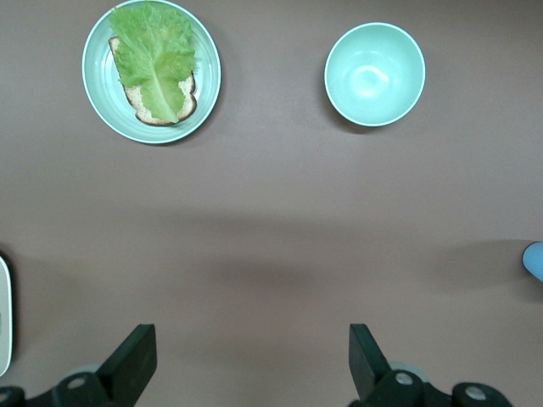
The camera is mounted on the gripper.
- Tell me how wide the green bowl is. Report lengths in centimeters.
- roughly 13.6 cm
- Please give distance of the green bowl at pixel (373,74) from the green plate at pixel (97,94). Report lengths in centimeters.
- Roughly 40.6 cm.
